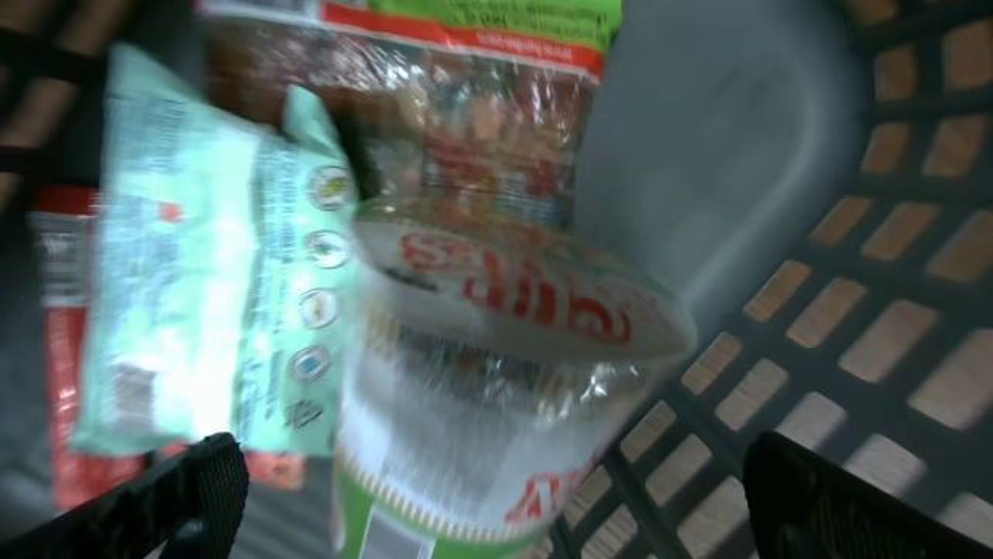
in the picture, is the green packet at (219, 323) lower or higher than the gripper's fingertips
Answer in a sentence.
The green packet at (219, 323) is higher in the picture.
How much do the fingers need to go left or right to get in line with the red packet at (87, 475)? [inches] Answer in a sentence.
Lining my fingers up with the red packet at (87, 475) takes a sideways move of 6.2 in left.
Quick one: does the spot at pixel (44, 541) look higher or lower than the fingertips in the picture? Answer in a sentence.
In the picture, the spot at pixel (44, 541) appears lower than the fingertips.
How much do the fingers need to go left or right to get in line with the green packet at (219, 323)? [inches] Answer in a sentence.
Lining my fingers up with the green packet at (219, 323) takes a sideways move of 3.2 in left.
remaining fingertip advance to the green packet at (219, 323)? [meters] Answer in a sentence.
The approach depth from the fingertips to the green packet at (219, 323) is about 0.054 m.
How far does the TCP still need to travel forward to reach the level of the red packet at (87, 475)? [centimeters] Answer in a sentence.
The approach-axis offset between the TCP and the red packet at (87, 475) is 6.9 cm.
